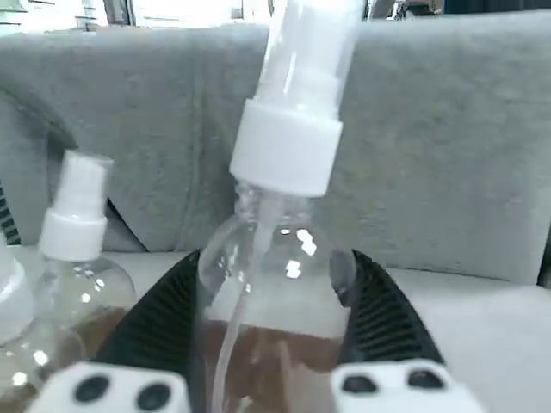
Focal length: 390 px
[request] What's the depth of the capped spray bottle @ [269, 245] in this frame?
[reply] It's about 106 mm away.
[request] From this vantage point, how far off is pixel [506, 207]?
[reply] Pixel [506, 207] sits about 281 mm away.
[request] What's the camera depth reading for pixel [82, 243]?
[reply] That's 159 mm.
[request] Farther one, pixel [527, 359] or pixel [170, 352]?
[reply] Farther: pixel [527, 359]
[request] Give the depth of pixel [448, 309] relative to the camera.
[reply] The depth is 312 mm.
